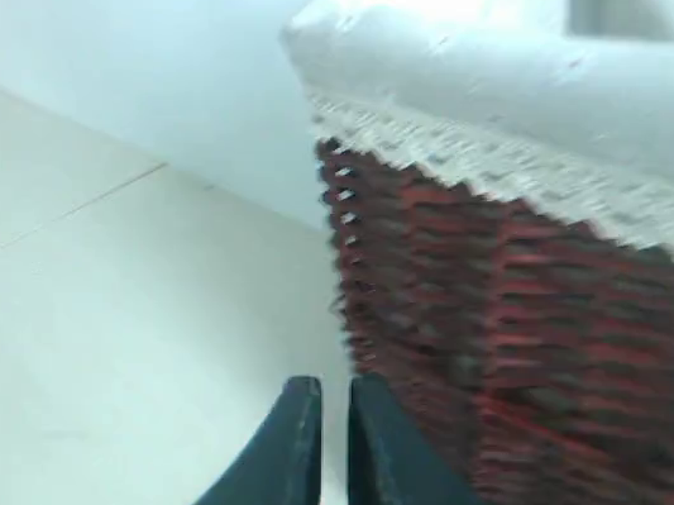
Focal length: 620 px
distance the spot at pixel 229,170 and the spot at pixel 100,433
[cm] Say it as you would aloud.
forty centimetres
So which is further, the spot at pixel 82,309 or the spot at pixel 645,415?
the spot at pixel 82,309
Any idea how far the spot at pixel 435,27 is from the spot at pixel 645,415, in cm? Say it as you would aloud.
sixteen centimetres
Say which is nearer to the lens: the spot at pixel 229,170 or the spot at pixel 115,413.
the spot at pixel 115,413
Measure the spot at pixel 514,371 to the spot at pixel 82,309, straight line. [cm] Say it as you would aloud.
fifty-five centimetres
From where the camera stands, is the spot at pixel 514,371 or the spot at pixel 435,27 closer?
the spot at pixel 435,27
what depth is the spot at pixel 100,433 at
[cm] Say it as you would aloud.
fifty-five centimetres
